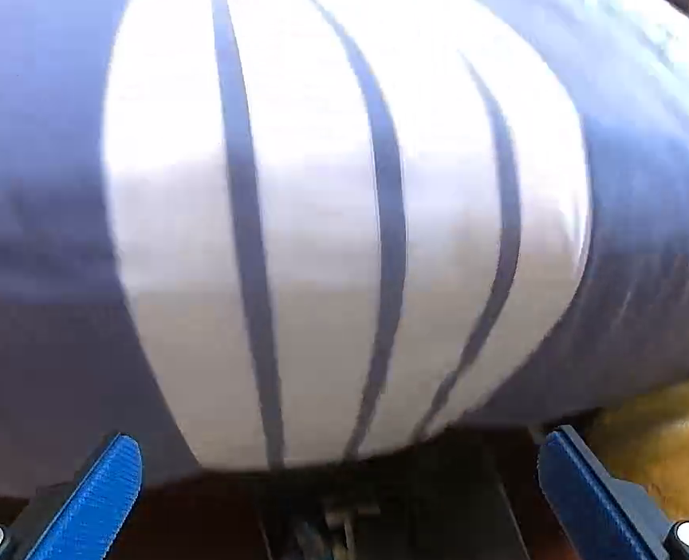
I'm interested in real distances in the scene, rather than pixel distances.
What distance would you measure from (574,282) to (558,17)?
0.662 feet

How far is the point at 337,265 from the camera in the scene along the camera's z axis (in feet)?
0.582

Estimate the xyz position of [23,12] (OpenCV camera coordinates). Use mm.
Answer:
(-185, -157, 209)

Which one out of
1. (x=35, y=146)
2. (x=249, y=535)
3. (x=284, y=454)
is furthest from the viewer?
(x=249, y=535)

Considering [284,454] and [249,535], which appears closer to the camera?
[284,454]

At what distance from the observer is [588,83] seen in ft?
0.717

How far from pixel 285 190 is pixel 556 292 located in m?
0.136

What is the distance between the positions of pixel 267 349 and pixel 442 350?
85 mm

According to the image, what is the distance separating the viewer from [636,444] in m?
0.439

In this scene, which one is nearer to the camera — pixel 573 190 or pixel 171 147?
pixel 171 147

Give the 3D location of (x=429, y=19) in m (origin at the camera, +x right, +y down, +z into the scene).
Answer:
(0.044, -0.134, 0.225)

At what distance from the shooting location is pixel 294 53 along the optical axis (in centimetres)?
18.1

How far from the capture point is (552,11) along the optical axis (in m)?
0.294

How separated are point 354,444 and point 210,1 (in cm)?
27.2

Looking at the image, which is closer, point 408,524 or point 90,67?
point 90,67

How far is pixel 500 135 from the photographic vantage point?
0.185m

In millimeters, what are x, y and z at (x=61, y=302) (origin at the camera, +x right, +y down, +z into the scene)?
(-100, 7, 153)

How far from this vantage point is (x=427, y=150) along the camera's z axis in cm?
17.6

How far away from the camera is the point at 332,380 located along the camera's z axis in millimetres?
221

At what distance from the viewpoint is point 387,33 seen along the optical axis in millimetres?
206

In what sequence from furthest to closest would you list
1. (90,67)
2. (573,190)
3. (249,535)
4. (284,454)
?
(249,535)
(284,454)
(573,190)
(90,67)

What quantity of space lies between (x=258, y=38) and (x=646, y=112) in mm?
204

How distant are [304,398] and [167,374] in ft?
0.226
